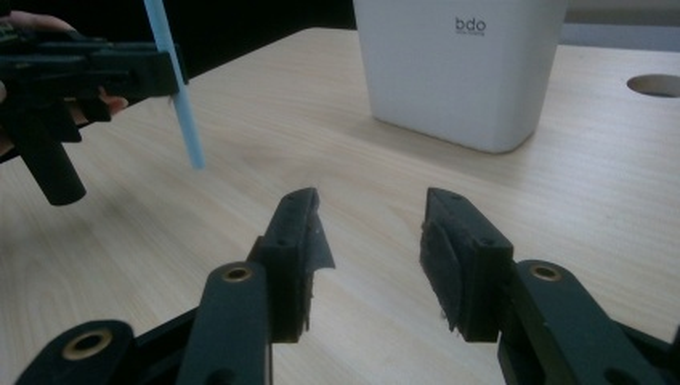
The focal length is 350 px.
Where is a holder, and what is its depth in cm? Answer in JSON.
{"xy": [461, 66], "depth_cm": 24.1}
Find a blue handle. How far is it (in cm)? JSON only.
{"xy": [177, 97], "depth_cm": 19.7}
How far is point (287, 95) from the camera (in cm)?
43.0
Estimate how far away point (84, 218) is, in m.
0.301
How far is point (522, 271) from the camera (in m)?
0.069
